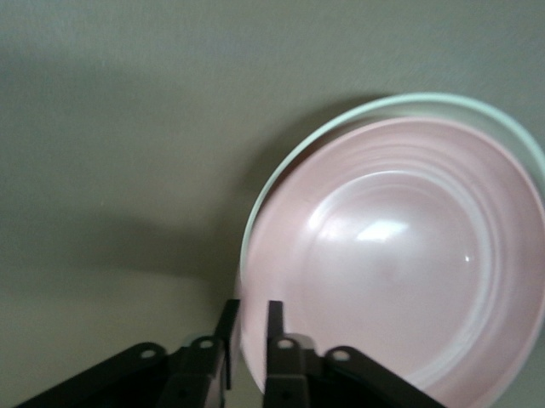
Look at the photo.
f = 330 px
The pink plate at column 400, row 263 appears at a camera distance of 20.1 centimeters.
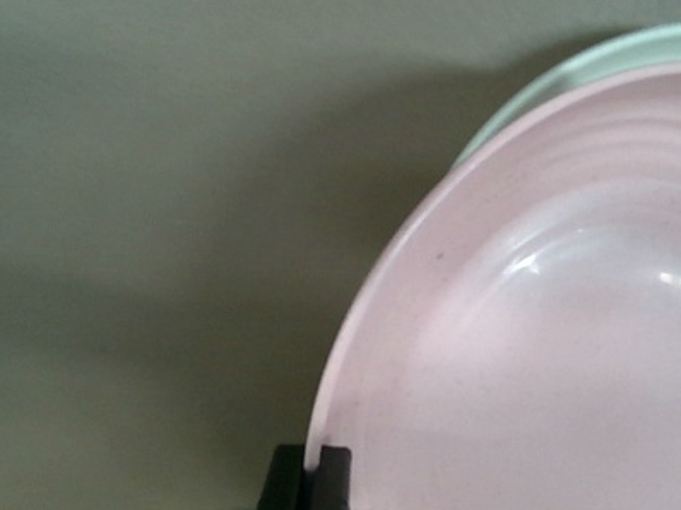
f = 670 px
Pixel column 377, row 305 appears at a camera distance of 17.3 centimeters.
